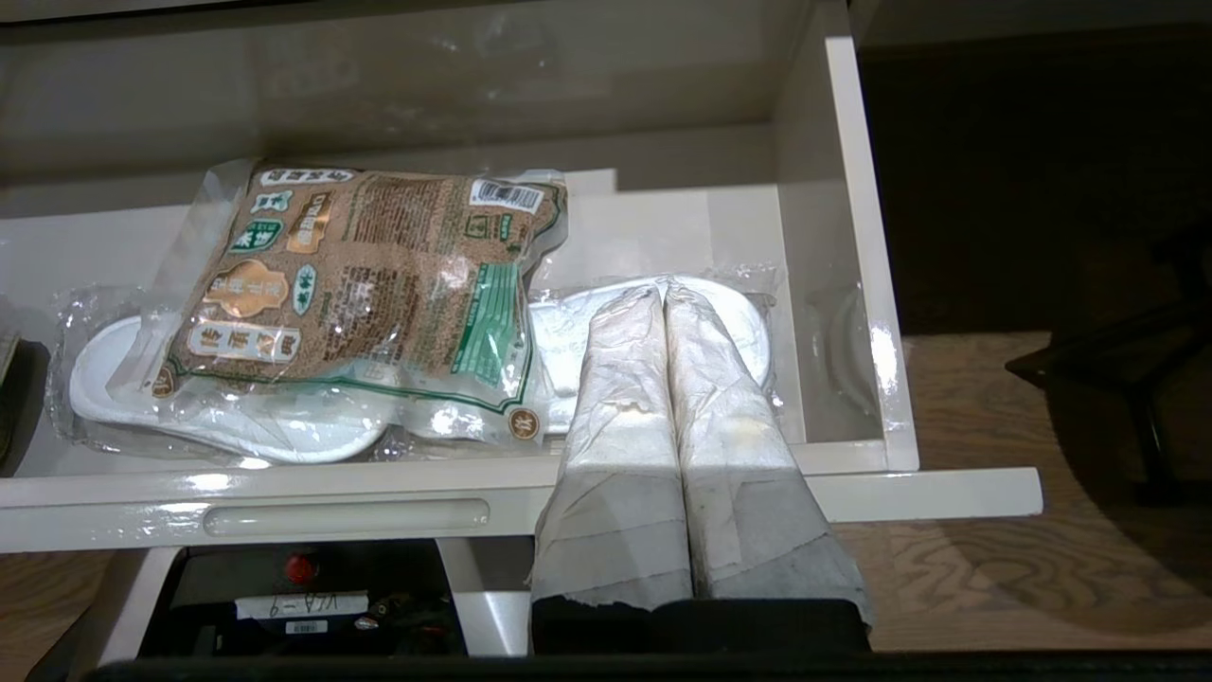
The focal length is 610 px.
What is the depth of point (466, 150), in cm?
53.1
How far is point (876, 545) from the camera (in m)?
0.829
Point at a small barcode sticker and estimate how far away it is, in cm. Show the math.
Position in the image: (490, 192)
Edge pixels: (470, 191), (541, 201)
Apparent size = √((541 - 470)² + (201 - 191)²) = 72 px
True size ≈ 5.5 cm
Depth = focal length × true size / apparent size = 610 × 5.5 / 72 = 46.6 cm
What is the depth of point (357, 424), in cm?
42.1
